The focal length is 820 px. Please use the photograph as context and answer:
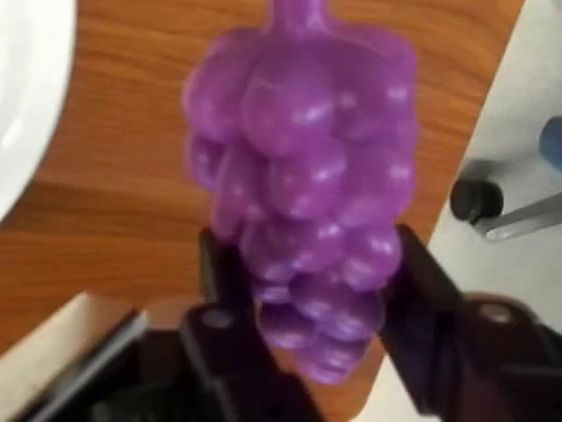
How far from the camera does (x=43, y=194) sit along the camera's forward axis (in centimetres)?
31.8

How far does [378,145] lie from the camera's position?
5.50 inches

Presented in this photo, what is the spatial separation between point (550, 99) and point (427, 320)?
120.4 cm

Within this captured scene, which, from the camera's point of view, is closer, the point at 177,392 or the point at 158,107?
the point at 177,392

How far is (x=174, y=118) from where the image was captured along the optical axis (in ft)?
1.045

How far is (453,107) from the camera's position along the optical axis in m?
0.344

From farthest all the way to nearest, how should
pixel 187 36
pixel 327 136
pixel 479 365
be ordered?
pixel 187 36 > pixel 327 136 > pixel 479 365

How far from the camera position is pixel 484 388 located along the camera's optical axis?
0.358ft

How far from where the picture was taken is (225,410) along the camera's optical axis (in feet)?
0.321

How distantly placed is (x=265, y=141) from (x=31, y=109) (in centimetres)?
12.1

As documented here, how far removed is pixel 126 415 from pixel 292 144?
0.050 m

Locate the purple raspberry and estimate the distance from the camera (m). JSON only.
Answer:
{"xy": [304, 154], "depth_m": 0.135}

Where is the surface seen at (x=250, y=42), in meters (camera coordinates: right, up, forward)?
(-0.005, 0.029, 0.142)

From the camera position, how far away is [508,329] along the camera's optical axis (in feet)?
0.423

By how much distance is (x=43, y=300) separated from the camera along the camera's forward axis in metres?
0.339

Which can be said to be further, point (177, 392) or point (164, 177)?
point (164, 177)

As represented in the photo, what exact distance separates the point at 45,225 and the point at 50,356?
22.1 centimetres

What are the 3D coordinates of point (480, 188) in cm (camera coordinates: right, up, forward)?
(28.2, 3.3, 122.2)
